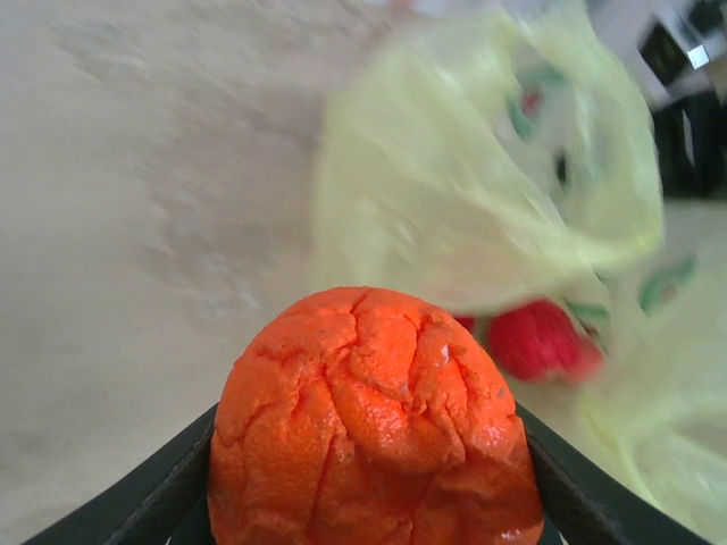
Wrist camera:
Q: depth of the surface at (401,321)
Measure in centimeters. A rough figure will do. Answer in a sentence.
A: The camera is 9 cm from the surface at (401,321).
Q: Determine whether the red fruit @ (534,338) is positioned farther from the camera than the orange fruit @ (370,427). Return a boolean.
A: True
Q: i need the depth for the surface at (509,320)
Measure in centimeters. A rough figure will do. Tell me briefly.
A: Roughly 34 cm.
